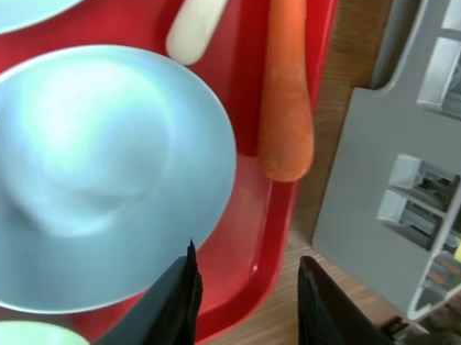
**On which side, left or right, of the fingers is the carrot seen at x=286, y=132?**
Right.

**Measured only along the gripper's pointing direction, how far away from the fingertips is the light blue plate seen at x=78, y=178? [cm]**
8.5 cm.

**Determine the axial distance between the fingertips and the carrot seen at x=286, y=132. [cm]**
12.9 cm.

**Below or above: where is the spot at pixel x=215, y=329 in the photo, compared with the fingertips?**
Below.

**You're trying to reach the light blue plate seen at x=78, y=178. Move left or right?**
Left.

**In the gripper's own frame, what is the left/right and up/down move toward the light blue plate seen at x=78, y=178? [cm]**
Left 8.6 cm; down 2.1 cm.

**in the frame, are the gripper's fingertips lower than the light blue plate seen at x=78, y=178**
Yes.

